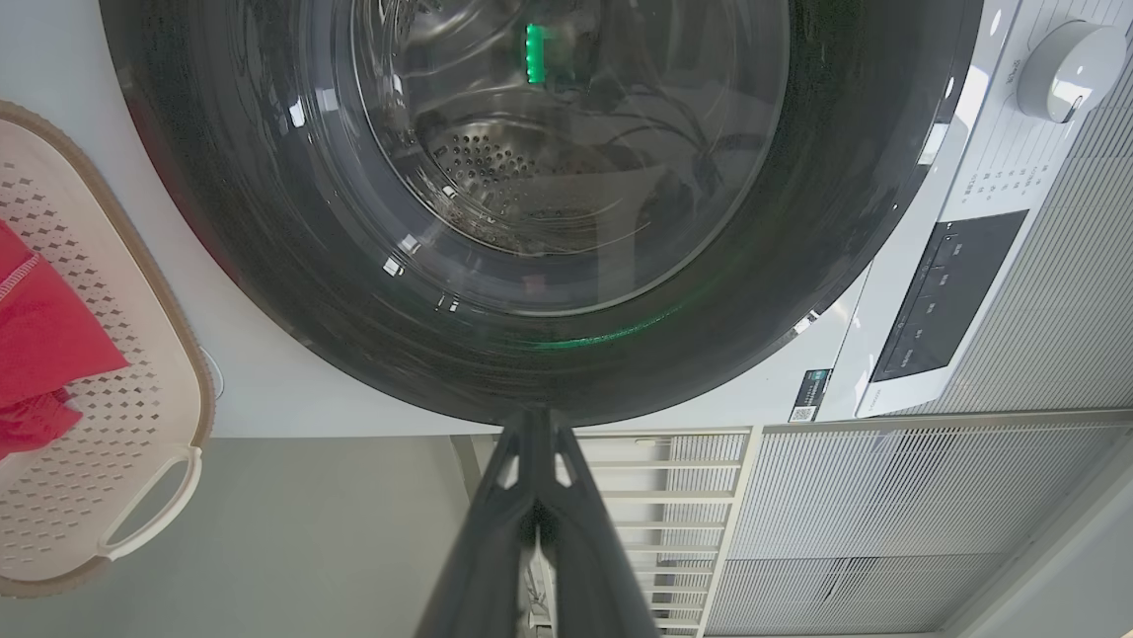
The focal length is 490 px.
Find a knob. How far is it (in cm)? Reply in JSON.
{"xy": [1058, 69], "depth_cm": 28.0}
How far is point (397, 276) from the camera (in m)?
0.385
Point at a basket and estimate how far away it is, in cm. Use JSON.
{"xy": [150, 364], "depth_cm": 41.6}
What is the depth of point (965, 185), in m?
0.339
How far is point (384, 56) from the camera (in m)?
0.334
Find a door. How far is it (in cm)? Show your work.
Position in the image: (230, 248)
Opposite edges: (182, 213), (903, 213)
Span in pixels = 903 − 182 = 721 px
Actual span ≈ 47.1 cm
Depth = focal length × actual span / span in pixels = 490 × 47.1 / 721 = 32.0 cm
